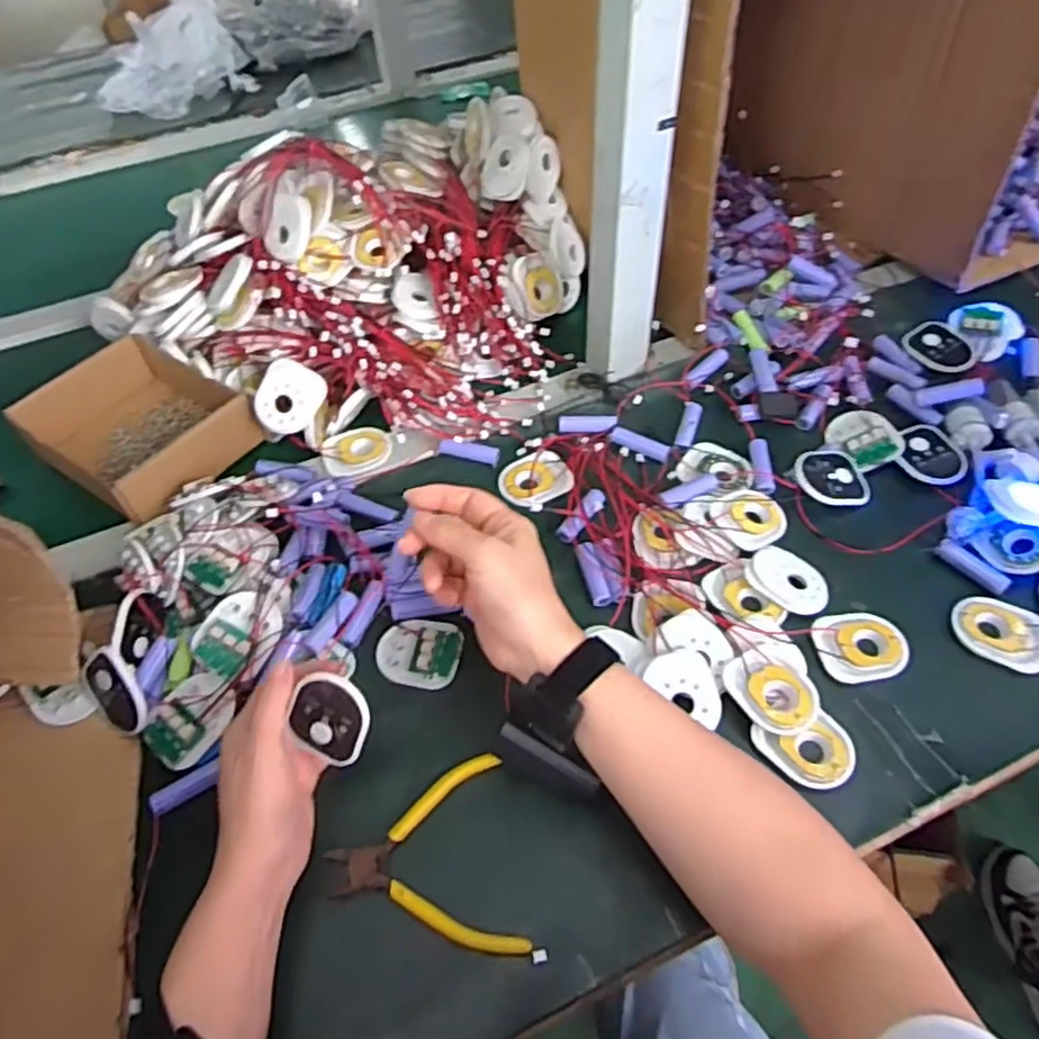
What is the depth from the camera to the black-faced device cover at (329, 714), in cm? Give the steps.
Edge pixels: (329, 672), (330, 766)
True size across the view ≈ 5.4 cm
Size in the image = √((330 − 329)² + (766 − 672)²) = 94 px
Focal length ≈ 740 px
Depth = focal length × true size / size in the image = 740 × 5.4 / 94 = 42.5 cm
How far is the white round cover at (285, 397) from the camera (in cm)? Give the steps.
Edge pixels: (304, 365), (270, 433)
True size across the view ≈ 6.4 cm
Size in the image = √((304 − 270)² + (433 − 365)²) = 76 px
Depth = focal length × true size / size in the image = 740 × 6.4 / 76 = 62.3 cm
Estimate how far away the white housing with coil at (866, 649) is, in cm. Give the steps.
Edge pixels: (815, 649), (910, 649)
True size across the view ≈ 6.5 cm
Size in the image = 910 − 815 = 95 px
Depth = focal length × true size / size in the image = 740 × 6.5 / 95 = 50.6 cm
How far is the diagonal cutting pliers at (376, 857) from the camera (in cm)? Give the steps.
Edge pixels: (324, 857), (532, 953)
True size across the view ≈ 13.3 cm
Size in the image = √((532 − 324)² + (953 − 857)²) = 229 px
Depth = focal length × true size / size in the image = 740 × 13.3 / 229 = 43.0 cm
